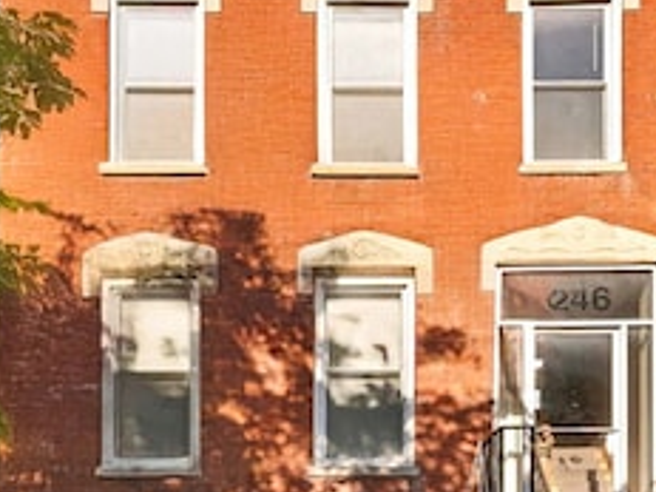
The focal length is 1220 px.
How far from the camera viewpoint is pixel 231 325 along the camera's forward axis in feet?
44.7

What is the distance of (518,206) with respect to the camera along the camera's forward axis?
13.5 metres

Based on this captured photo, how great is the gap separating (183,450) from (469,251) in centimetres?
384

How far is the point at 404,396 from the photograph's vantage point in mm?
13535

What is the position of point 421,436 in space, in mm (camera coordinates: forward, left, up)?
(13520, -1031, -2057)

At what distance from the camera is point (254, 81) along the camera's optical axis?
13645 mm

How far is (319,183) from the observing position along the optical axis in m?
13.6

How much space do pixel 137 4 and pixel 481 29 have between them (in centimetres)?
393

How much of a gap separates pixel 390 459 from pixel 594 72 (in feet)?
16.0

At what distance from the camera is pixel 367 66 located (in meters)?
13.7

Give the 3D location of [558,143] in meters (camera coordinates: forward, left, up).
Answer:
(13.65, -2.60, 1.16)

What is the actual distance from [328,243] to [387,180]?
0.96m

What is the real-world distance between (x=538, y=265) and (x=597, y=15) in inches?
116

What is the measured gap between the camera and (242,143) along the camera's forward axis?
13639 millimetres

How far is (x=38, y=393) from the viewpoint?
13738 millimetres

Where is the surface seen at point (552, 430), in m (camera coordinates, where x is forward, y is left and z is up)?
(13.64, -2.49, -2.03)

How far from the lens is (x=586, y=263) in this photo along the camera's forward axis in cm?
1342

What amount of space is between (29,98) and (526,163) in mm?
5397
